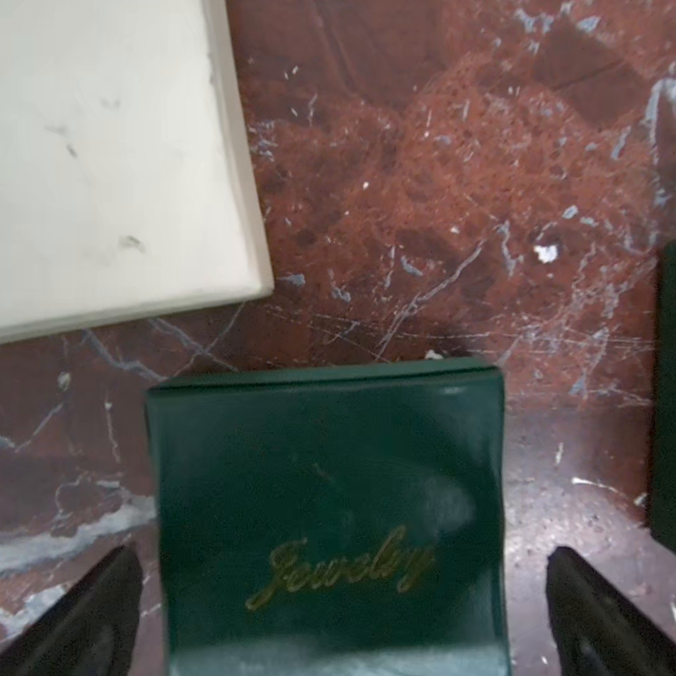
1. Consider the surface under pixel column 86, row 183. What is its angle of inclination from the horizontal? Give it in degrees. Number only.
1
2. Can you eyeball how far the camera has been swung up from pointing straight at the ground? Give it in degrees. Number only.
5
